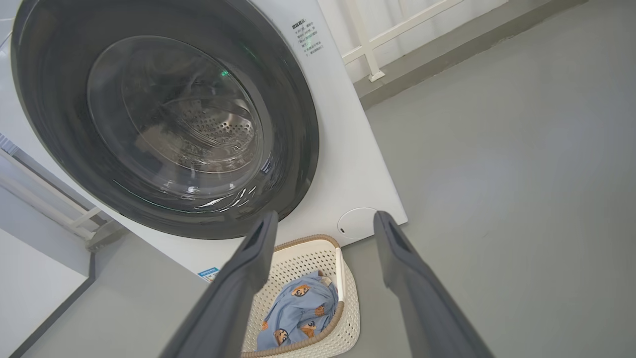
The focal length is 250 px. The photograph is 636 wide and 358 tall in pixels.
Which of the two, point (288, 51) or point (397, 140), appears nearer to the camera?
point (288, 51)

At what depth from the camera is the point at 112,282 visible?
1.149 meters

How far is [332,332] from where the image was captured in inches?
14.72

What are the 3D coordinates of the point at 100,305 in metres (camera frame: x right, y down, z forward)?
(-0.965, 0.574, 1.054)

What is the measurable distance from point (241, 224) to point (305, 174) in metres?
0.181

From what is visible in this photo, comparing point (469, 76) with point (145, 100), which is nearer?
point (145, 100)

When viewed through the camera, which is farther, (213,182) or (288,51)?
(213,182)

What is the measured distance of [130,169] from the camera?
0.462 metres

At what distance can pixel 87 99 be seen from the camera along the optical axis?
383mm

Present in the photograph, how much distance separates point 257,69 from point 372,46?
96.0 cm

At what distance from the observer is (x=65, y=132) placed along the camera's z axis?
15.28 inches

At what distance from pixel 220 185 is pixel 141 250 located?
3.500 feet

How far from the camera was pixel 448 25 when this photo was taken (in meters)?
1.165

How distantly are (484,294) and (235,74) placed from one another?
542 mm

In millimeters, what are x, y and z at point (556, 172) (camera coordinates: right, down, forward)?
(517, -10, 507)

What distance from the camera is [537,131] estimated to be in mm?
608

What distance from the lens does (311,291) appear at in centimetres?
49.1

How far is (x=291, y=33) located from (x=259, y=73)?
7.3cm

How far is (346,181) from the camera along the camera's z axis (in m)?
0.497

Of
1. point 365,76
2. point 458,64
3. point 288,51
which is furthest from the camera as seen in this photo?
point 365,76

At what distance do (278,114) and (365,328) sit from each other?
43.1 cm

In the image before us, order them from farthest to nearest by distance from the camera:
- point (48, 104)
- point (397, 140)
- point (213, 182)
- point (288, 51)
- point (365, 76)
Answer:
point (365, 76) → point (397, 140) → point (213, 182) → point (48, 104) → point (288, 51)

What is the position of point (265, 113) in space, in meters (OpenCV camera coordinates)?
(-0.079, -0.099, 0.383)
